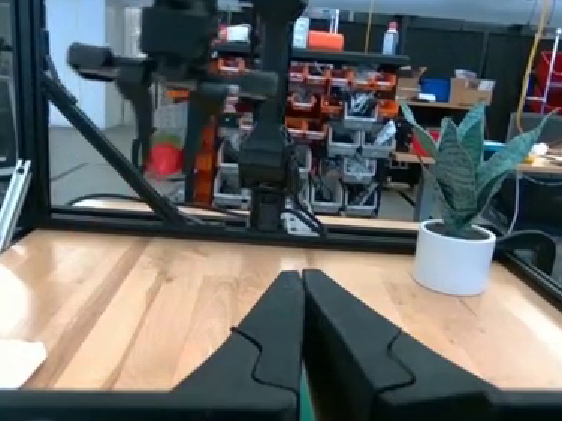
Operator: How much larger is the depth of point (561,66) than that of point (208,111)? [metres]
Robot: 3.60 m
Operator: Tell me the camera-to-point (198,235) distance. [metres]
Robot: 0.74 m
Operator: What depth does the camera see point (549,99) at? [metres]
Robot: 4.02 m
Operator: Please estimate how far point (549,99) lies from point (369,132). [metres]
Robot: 2.50 m
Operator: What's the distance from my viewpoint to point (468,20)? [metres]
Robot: 4.59 m
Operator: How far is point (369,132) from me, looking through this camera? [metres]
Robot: 2.32 m
